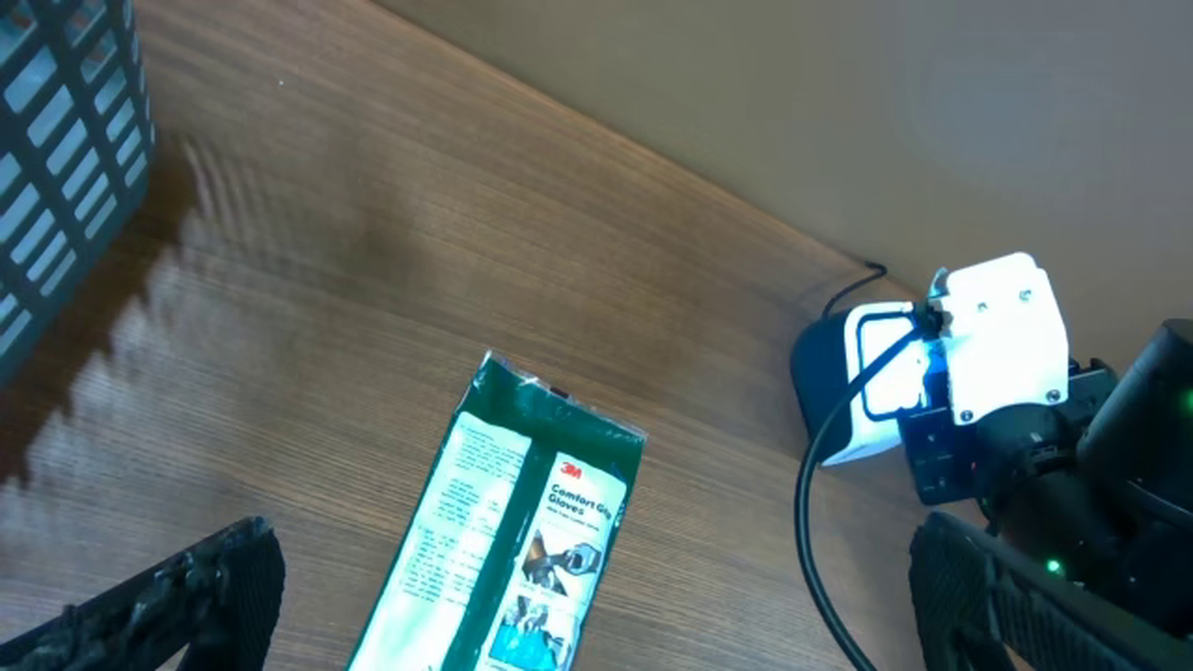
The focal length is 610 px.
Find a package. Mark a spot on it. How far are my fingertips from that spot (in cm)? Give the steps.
Where the fingertips would meet: at (592, 551), depth: about 9.5 cm
Package: at (511, 534), depth: about 39.2 cm
Ahead = object depth - fingertip depth = 39.2 - 9.5 = 29.7 cm
Right of the fingertips: about -5.5 cm
Down from the fingertips: about 9.4 cm
Distance = sqrt(ahead^2 + right^2 + down^2) = sqrt(29.7^2 + (-5.5)^2 + 9.4^2) = 31.6 cm
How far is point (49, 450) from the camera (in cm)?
32.2
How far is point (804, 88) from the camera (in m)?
0.468
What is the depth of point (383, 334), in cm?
41.2
